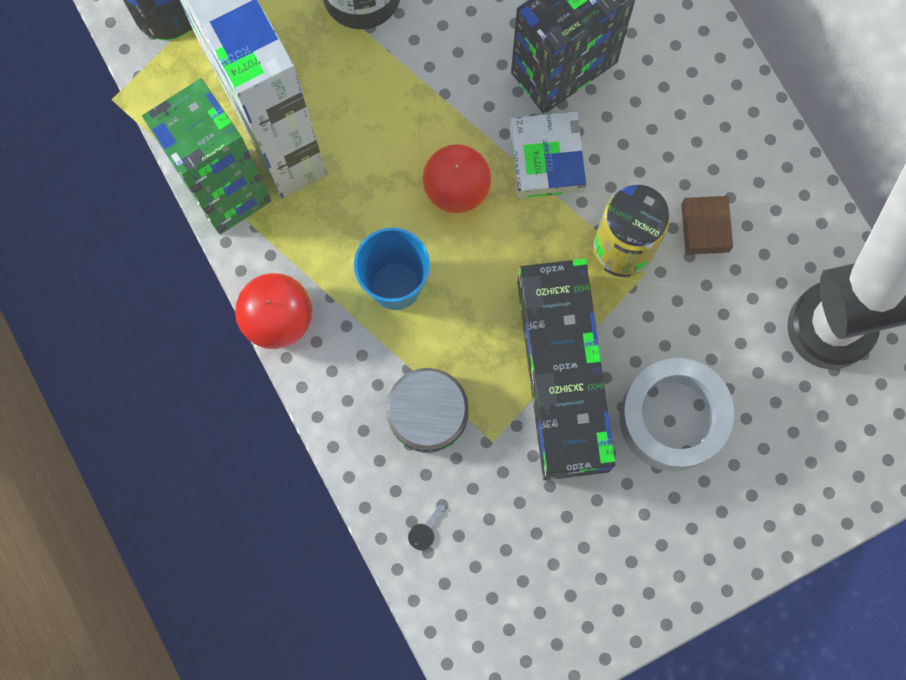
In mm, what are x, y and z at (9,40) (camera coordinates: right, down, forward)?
(-695, -469, 2188)

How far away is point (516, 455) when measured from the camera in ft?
4.780

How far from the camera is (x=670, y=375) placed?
1.424m

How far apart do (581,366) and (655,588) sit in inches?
9.53

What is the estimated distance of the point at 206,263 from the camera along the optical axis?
2117 millimetres

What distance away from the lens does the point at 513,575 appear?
4.702 feet

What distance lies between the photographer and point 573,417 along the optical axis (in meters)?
1.391

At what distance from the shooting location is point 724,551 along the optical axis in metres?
1.437

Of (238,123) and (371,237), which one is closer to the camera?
(371,237)

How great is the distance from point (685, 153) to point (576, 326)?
254 millimetres

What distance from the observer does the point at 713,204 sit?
58.37 inches

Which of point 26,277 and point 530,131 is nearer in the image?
point 530,131

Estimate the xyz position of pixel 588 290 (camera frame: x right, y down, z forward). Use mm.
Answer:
(137, -50, 1416)

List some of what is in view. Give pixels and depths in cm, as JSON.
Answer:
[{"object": "key", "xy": [424, 531], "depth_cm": 143.9}, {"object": "box", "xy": [565, 369], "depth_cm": 140.1}]

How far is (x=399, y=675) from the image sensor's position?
199.9 cm

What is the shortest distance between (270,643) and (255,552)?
5.17 inches

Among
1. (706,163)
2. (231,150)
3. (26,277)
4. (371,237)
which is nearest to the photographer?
(231,150)

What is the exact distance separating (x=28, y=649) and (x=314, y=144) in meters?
0.581
